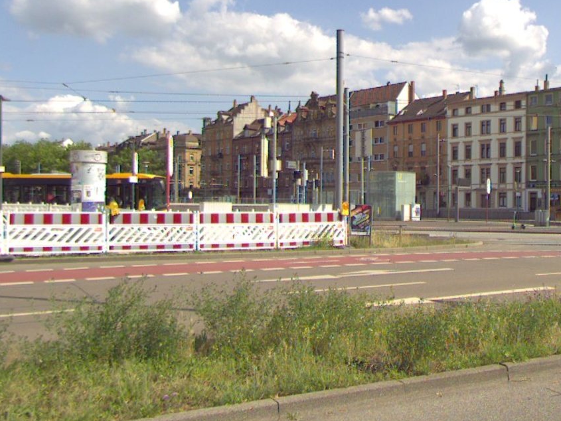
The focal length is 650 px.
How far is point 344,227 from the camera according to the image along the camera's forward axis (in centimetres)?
1916

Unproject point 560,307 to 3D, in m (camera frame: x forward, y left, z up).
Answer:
(7.12, -3.18, -1.06)

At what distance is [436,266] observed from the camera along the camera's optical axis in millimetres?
13437

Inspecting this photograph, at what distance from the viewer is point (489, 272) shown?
41.4 ft

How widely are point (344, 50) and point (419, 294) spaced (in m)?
14.1

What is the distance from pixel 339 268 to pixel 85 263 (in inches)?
205

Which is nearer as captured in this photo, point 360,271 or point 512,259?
point 360,271

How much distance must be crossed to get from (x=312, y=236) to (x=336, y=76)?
667 centimetres

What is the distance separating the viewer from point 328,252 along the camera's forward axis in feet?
54.2

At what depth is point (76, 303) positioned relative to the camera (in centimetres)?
949

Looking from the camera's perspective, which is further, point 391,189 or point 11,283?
point 391,189

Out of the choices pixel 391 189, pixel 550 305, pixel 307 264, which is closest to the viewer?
pixel 550 305

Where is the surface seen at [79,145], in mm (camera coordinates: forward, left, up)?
(21470, 6210, 1978)

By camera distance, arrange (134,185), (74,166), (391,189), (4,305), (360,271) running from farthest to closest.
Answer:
(391,189), (134,185), (74,166), (360,271), (4,305)

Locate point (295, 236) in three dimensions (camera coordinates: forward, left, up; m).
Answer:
(18.20, -0.48, -0.66)

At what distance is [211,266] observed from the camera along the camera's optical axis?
44.4 feet

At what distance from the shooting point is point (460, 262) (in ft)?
46.5

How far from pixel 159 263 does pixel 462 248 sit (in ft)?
27.7

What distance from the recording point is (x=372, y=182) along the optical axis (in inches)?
2281

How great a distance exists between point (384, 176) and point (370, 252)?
4083cm

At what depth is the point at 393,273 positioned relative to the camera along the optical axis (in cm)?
1236

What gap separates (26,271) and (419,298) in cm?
747

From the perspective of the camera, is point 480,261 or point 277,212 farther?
point 277,212
